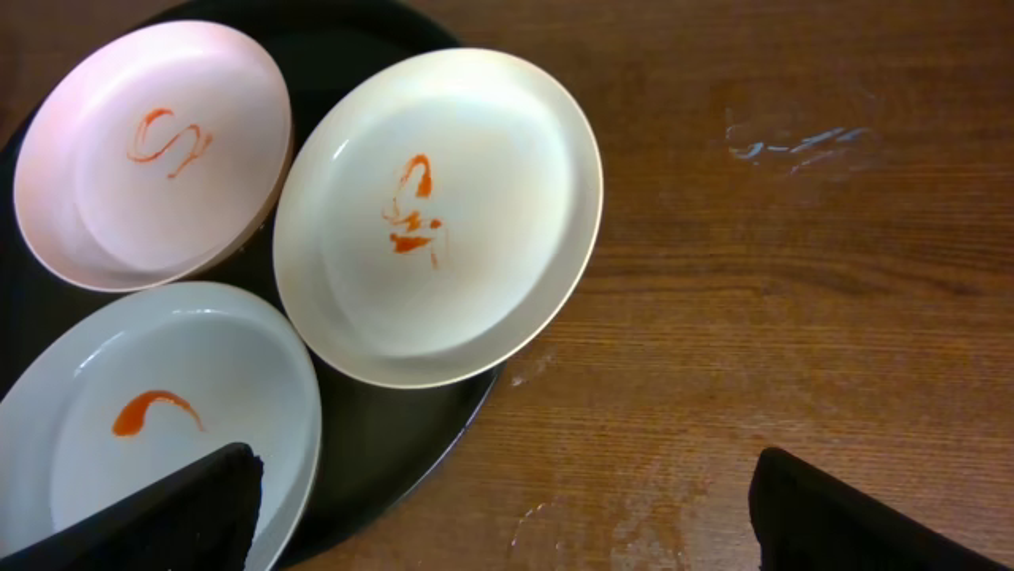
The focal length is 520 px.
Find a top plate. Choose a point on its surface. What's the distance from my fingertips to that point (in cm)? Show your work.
Where the fingertips would meet: pixel (501, 472), depth ~ 9.5 cm
Top plate: pixel (441, 203), depth ~ 28.5 cm
Ahead = object depth - fingertip depth = 28.5 - 9.5 = 19.0 cm
Right of the fingertips ~ -3.4 cm
Down from the fingertips ~ -7.9 cm
Distance = sqrt(ahead**2 + right**2 + down**2) = sqrt(19.0**2 + (-3.4)**2 + (-7.9)**2) = 20.9 cm
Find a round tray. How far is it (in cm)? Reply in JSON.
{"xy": [333, 40], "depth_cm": 35.4}
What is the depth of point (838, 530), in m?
0.071
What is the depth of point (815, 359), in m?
0.254
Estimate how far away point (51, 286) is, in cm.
32.8
